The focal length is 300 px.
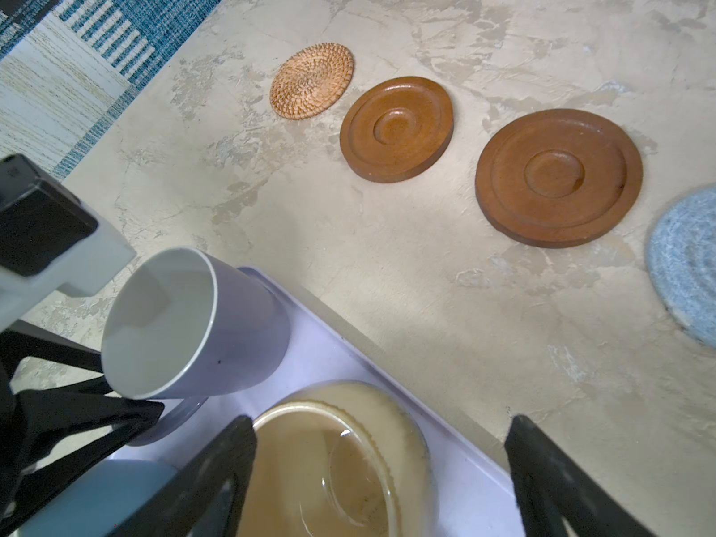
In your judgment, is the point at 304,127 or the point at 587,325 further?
the point at 304,127

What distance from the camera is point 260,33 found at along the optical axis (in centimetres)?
43.6

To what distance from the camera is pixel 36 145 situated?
1.642 ft

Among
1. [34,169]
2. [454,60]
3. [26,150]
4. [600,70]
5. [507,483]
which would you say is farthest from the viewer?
[26,150]

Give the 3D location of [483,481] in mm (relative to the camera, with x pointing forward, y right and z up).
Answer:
(177, 75, -119)

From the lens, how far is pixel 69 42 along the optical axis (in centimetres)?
47.1

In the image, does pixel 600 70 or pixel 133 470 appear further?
pixel 600 70

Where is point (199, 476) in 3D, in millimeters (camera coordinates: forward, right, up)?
(73, -36, -45)

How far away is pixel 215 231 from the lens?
0.332 metres

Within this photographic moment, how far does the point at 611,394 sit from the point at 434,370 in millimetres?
105

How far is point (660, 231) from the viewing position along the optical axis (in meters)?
0.181

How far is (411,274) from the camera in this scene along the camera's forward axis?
0.239 m

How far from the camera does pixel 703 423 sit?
0.496ft

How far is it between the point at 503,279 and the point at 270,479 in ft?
0.606

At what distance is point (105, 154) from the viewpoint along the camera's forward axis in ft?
1.532

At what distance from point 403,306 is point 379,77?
0.239 m
